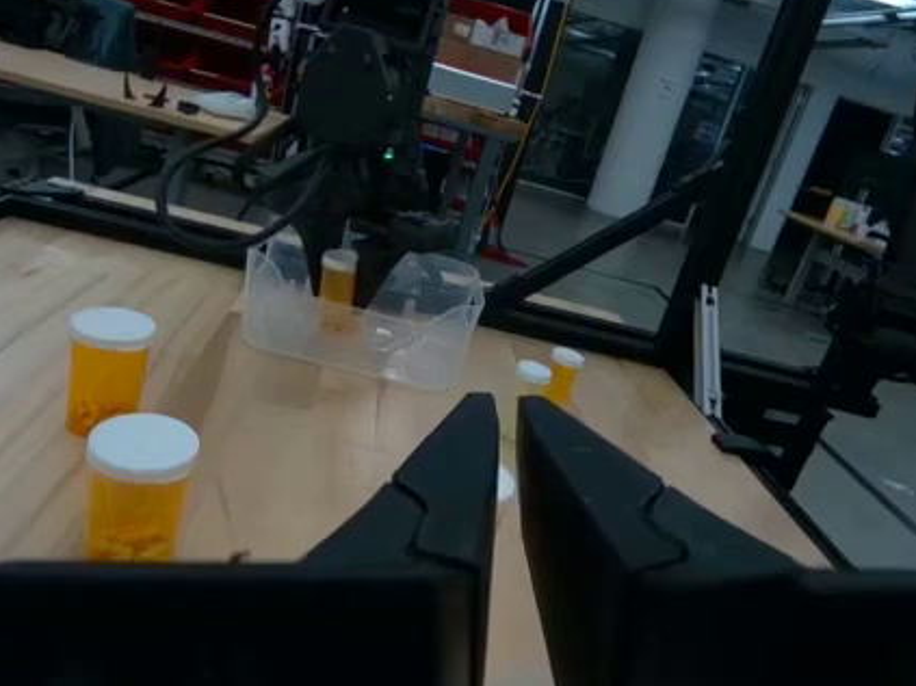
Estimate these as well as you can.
Relative to the gripper, the white cap located at (146, 444) is on the left.
In the pointing direction, the distance still to close between the jaws and the white cap located at (146, 444) is 160 mm.
Judging by the wrist camera, the tool tip reaches alignment with the white cap located at (146, 444) by moving down.
